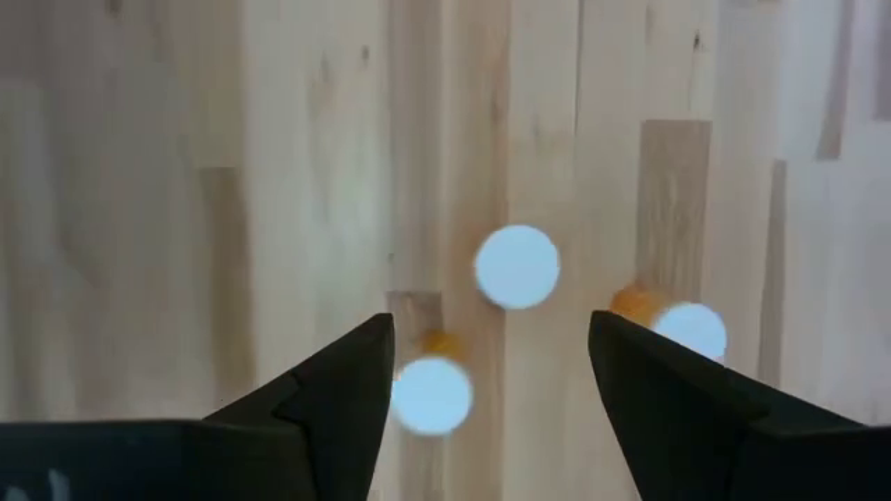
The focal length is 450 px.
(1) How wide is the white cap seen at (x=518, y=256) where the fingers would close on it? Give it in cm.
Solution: That'd be about 4.4 centimetres.
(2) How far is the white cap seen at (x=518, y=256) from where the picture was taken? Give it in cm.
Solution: I'd estimate 23.6 centimetres.
